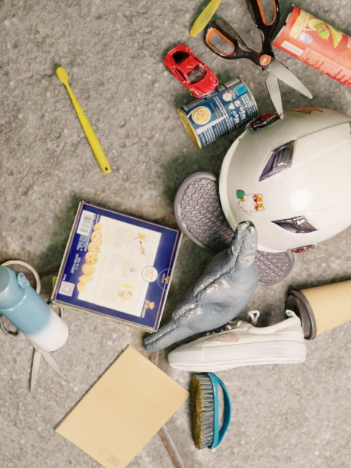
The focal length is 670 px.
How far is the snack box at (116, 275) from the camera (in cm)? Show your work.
Edges: (64, 251), (170, 283)
Actual size across the view ≈ 18.4 cm
Apparent size = sqrt((170 - 64)^2 + (283 - 251)^2) = 111 px
Depth = focal length * actual size / apparent size = 670 * 18.4 / 111 = 111.1 cm
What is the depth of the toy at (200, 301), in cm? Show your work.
Edges: (253, 225), (147, 352)
Actual size across the view ≈ 26.9 cm
Apparent size = sqrt((253 - 147)^2 + (352 - 225)^2) = 165 px
Depth = focal length * actual size / apparent size = 670 * 26.9 / 165 = 109.2 cm
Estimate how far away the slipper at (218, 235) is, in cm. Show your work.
Edges: (180, 183), (279, 282)
Actual size across the view ≈ 23.7 cm
Apparent size = sqrt((279 - 180)^2 + (282 - 183)^2) = 140 px
Depth = focal length * actual size / apparent size = 670 * 23.7 / 140 = 113.4 cm
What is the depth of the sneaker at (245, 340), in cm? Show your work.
Edges: (168, 361), (303, 334)
Actual size across the view ≈ 23.6 cm
Apparent size = sqrt((303 - 168)^2 + (361 - 334)^2) = 138 px
Depth = focal length * actual size / apparent size = 670 * 23.6 / 138 = 114.6 cm
